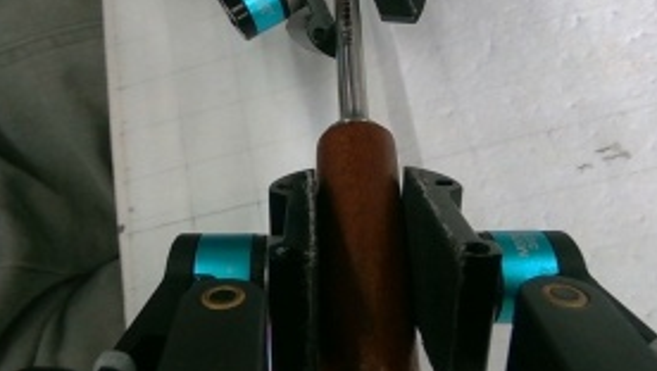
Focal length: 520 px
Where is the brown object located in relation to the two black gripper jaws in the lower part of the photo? The brown object is between the two black gripper jaws.
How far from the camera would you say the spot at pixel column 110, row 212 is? The camera is 11.5 in from the spot at pixel column 110, row 212.
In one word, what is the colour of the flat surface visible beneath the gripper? White
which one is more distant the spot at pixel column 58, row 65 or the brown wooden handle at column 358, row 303 I think the spot at pixel column 58, row 65.
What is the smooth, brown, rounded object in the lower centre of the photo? A wooden handle
